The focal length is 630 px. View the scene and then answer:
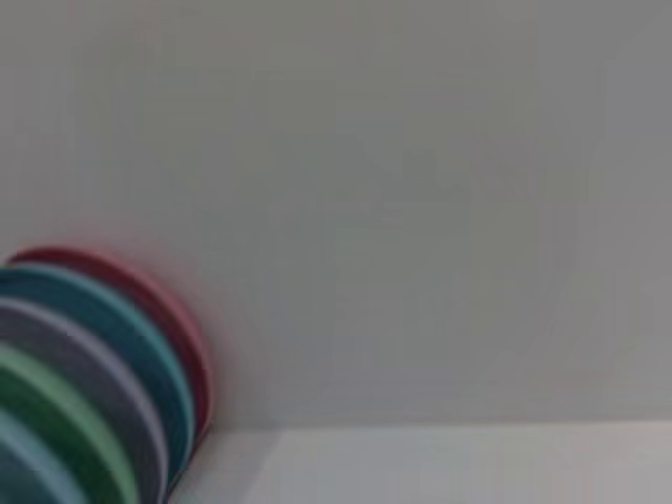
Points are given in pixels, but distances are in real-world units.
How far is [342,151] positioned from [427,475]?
0.231 metres

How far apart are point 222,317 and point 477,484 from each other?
8.32 inches

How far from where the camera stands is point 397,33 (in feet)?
1.119

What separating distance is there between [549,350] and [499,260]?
0.077 m

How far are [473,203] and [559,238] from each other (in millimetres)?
60

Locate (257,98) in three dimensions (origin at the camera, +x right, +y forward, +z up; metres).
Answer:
(-0.050, 0.376, 0.092)

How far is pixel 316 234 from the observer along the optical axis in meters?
0.413

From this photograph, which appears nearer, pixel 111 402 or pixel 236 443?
pixel 111 402

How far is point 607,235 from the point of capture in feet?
1.272

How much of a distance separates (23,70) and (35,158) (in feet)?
0.193

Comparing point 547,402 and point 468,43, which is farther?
point 547,402

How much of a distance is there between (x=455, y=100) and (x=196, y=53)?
0.151m

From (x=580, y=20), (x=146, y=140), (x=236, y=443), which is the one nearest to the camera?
(x=580, y=20)

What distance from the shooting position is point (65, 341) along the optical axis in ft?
1.206

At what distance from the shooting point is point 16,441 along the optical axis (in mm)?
320

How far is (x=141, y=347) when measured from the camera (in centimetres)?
40.3

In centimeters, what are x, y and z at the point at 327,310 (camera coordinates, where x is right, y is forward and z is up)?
(-1.1, 44.1, -4.0)

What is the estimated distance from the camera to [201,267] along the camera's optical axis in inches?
17.58

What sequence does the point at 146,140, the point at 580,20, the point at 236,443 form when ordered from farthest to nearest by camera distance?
the point at 236,443, the point at 146,140, the point at 580,20

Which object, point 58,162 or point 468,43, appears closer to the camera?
point 468,43

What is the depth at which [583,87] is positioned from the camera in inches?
13.73

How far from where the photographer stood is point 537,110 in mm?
358

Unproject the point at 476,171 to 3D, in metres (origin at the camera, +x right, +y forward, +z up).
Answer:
(0.077, 0.370, 0.048)
